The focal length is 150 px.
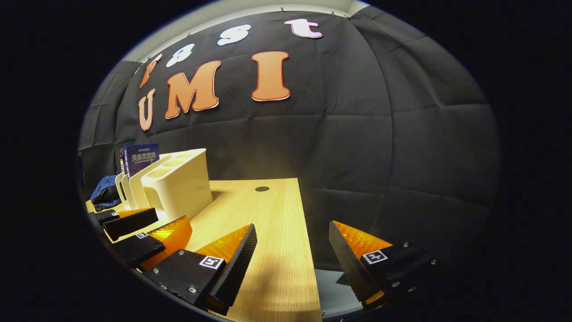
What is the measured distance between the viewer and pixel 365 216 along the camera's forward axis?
0.627 m

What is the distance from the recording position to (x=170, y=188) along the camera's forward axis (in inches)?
9.57

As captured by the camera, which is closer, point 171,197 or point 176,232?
point 176,232

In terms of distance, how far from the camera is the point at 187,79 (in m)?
0.477

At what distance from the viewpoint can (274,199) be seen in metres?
0.449

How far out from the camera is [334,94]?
54.1 centimetres

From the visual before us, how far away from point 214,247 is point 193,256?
28mm

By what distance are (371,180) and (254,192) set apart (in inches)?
20.38

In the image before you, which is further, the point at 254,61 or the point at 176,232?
the point at 254,61

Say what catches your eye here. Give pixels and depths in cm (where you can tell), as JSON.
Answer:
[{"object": "blue schoolbag", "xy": [104, 193]}, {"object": "cream bookshelf", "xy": [178, 183], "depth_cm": 27.2}]

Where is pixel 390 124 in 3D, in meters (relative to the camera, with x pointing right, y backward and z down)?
(0.468, -0.500, -0.206)

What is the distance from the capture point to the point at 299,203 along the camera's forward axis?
40.8 cm

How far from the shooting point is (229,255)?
0.267 feet

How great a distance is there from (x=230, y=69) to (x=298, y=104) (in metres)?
0.380

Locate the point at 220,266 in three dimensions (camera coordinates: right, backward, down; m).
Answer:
(-0.040, -0.060, 0.070)

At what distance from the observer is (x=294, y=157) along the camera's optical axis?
643 mm

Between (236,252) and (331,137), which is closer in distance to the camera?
(236,252)

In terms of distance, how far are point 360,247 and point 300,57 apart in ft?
2.465
